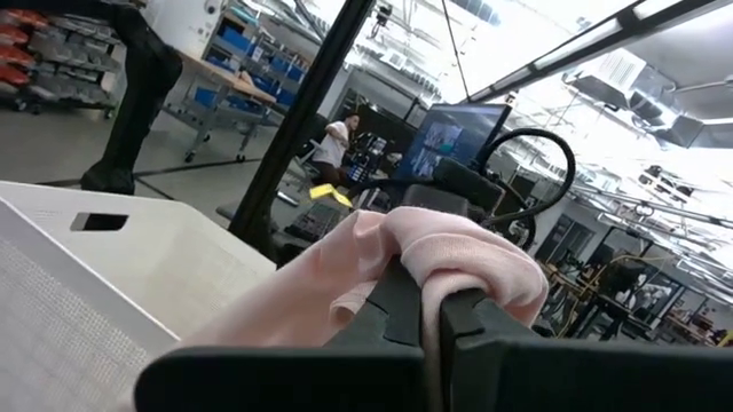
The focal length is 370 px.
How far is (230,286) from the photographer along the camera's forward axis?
58.4 centimetres

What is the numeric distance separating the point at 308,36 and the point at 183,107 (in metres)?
2.104

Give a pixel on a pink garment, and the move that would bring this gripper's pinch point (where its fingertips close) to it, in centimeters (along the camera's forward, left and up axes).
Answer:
[459,258], offset (-1.9, -1.1, 0.6)

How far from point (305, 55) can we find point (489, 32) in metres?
2.480

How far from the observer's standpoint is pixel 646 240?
4.544 metres

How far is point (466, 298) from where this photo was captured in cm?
7.6

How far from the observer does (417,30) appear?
4826 millimetres

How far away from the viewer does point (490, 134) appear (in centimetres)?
90.2

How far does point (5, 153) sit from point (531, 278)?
3.281m

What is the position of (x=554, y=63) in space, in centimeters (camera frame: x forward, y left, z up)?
(261.0, -129.7, 102.3)

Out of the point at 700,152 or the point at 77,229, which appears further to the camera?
the point at 700,152

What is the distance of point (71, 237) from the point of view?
1.424ft

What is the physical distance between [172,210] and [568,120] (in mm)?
4964

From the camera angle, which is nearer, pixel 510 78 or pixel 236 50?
pixel 510 78

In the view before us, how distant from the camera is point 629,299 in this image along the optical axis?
415.5cm

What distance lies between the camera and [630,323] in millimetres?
4303

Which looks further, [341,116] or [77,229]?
[341,116]

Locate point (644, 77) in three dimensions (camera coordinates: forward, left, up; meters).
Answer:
(3.381, -2.507, 1.203)
